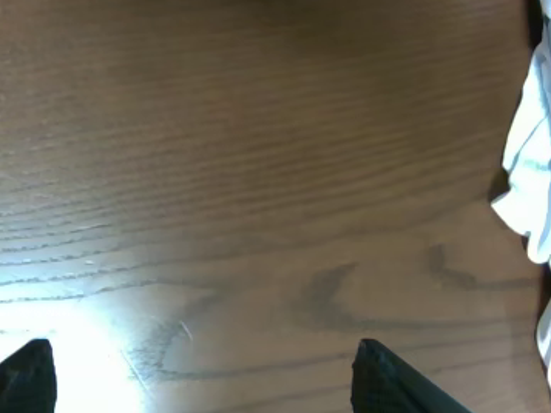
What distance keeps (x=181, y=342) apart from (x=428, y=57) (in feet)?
0.653

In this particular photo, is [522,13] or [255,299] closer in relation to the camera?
[255,299]

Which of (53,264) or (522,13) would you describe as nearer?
(53,264)

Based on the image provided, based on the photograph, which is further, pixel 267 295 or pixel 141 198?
pixel 267 295

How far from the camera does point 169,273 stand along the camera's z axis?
0.249 meters

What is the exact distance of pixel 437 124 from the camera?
28.8 centimetres

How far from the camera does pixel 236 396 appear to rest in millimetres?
278

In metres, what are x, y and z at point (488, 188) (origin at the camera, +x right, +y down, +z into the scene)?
(0.121, -0.010, 0.309)

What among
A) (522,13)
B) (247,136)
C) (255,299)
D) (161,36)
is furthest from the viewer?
(522,13)

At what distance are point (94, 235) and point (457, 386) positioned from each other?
0.802 ft

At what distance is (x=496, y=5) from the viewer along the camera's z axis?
0.285 metres

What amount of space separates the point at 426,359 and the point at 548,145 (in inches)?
5.63

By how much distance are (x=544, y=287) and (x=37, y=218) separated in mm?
306

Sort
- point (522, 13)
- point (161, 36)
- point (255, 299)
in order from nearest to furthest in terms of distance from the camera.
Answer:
point (161, 36) → point (255, 299) → point (522, 13)

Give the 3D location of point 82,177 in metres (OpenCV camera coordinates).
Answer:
(-0.090, -0.013, 0.223)

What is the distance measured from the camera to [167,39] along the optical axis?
0.225 meters

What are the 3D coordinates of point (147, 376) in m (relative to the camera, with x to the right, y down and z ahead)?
(-0.067, 0.089, 0.256)

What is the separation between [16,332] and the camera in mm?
226

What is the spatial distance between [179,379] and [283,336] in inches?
2.40

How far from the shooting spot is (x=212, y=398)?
0.895ft

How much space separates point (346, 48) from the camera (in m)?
0.259

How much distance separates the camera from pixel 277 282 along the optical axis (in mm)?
272

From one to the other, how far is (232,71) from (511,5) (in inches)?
6.37
